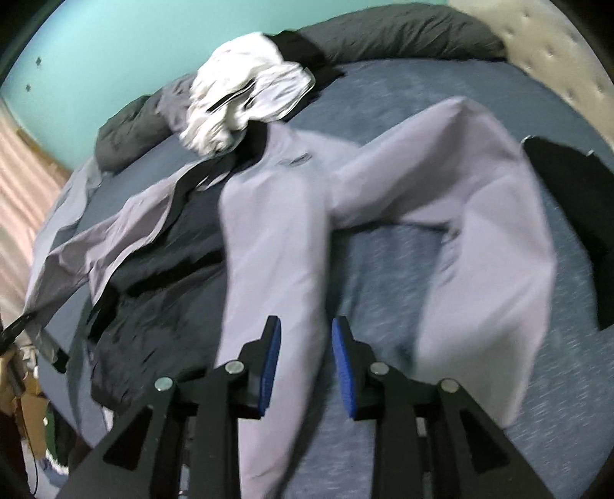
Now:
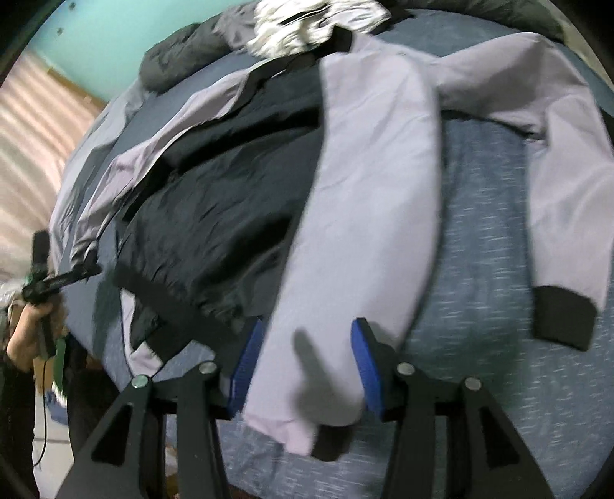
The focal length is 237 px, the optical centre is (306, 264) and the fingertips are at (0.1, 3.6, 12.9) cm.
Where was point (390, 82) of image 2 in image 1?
[280, 220]
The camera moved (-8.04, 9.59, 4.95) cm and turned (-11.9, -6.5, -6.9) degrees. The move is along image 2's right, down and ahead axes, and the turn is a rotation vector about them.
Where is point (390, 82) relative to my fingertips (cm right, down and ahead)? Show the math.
In image 1: (280, 220)
Lens distortion: too large to triangulate
Depth by eye ≈ 18.5 cm
Right of the camera ≈ 8.9 cm
Down from the camera ≈ -19.4 cm
Offset = (right, down, depth) − fingertips = (8.9, -19.4, 18.5) − (0.1, 3.6, 12.9) = (8.8, -23.0, 5.6) cm
Between the fingers? no
